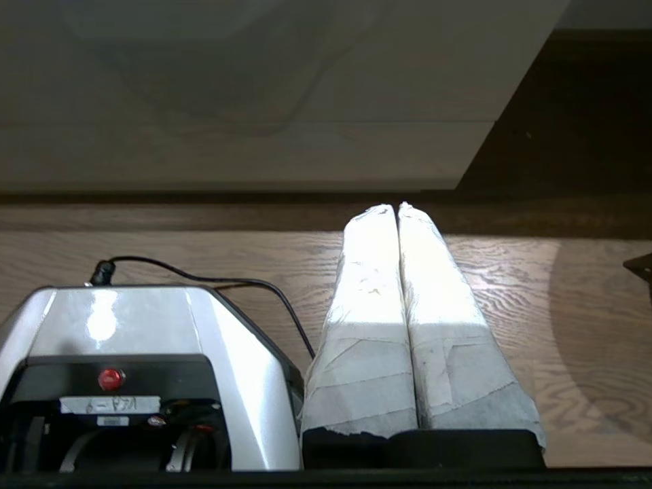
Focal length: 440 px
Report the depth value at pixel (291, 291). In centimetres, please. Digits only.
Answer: 85.6
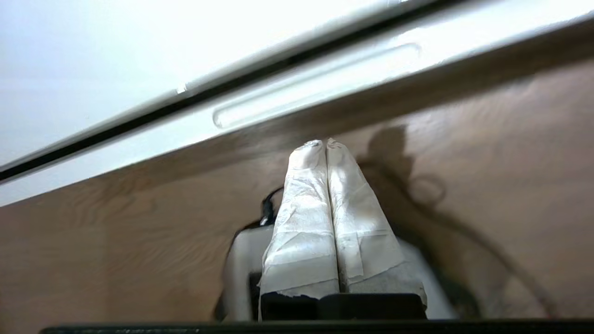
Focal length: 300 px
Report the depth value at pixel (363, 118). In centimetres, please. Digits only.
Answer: 73.1
